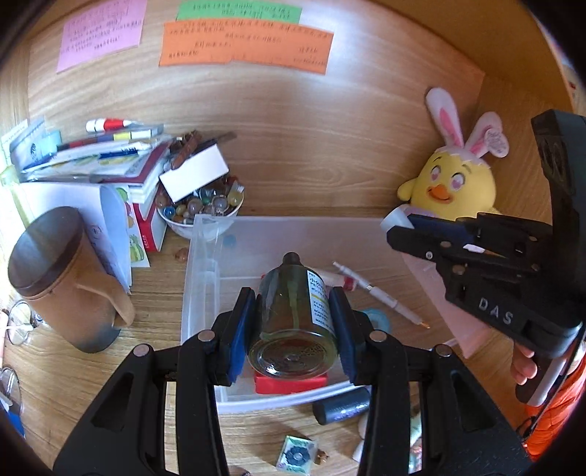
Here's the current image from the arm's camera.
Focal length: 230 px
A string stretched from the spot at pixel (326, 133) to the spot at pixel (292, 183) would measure 92 mm.
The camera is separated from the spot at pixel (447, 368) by 54 mm.
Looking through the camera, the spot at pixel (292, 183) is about 339 mm away.
